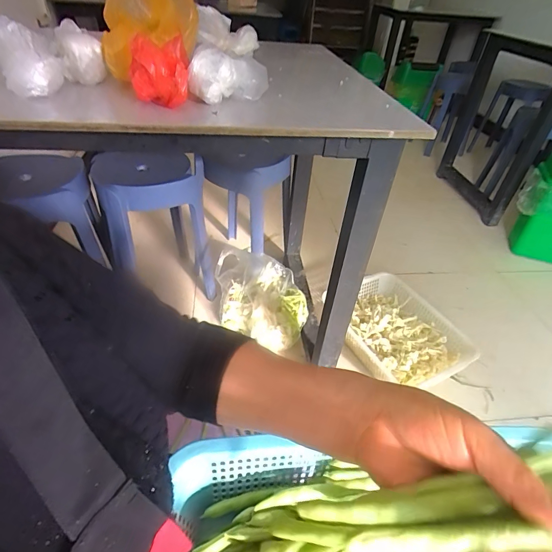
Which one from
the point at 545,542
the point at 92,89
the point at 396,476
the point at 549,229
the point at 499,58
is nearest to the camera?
the point at 545,542

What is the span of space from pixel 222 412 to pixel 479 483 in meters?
0.20

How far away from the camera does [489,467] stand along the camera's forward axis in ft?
0.62

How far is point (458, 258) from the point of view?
143.5cm

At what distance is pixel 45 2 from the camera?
1416 millimetres

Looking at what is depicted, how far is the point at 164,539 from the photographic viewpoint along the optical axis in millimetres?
216

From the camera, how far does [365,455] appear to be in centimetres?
22.8

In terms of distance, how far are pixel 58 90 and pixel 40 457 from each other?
1.571 ft

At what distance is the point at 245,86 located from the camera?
0.47 metres

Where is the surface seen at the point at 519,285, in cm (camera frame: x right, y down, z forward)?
(95.8, 3.7, 138.7)

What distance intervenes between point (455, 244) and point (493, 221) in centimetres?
37.1

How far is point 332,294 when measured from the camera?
0.76 m

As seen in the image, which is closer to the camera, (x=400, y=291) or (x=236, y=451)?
(x=236, y=451)

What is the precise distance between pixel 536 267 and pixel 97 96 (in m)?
1.67

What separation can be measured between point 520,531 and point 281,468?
213 millimetres

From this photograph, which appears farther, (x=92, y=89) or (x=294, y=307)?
(x=294, y=307)

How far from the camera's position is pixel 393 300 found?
117.4 centimetres

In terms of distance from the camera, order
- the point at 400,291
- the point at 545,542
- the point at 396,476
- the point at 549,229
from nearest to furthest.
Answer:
1. the point at 545,542
2. the point at 396,476
3. the point at 400,291
4. the point at 549,229

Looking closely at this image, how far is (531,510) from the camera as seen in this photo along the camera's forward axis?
17.4cm

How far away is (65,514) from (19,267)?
0.12 meters

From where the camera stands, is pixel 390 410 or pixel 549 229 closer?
pixel 390 410

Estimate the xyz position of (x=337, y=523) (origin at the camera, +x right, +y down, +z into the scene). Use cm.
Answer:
(3.4, 13.9, 19.8)

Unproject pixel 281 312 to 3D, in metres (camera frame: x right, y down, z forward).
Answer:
(0.018, 0.108, 1.051)
